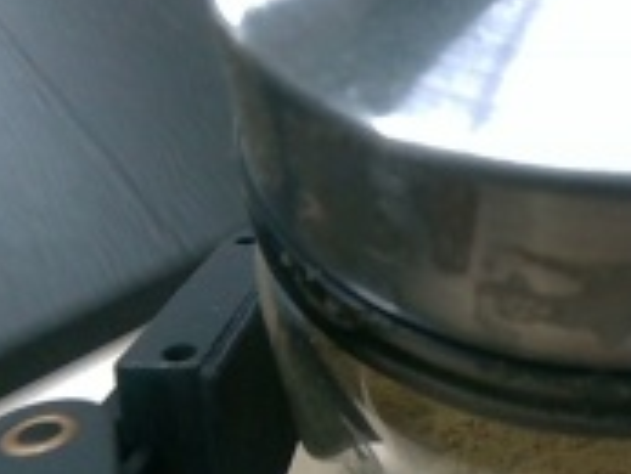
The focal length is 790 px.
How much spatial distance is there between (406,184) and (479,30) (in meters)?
0.012

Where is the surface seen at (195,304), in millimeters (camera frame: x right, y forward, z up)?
(-11, 84, -7)

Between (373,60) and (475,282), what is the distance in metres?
0.016

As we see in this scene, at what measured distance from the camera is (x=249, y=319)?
0.265ft

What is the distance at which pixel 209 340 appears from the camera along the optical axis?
3.06 inches

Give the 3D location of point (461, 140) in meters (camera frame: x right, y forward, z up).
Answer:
(0.008, 0.045, 0.006)

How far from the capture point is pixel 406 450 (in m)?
0.064

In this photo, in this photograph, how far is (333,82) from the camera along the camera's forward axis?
0.050 m

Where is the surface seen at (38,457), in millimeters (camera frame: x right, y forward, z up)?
(-21, 70, -18)

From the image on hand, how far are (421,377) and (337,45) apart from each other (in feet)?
0.079

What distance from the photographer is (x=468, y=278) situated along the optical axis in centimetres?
5.0

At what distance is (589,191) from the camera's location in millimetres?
43

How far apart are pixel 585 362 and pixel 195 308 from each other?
0.144 feet

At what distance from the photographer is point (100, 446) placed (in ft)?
0.229

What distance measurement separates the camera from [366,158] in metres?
0.048

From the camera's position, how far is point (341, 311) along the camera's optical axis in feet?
0.194
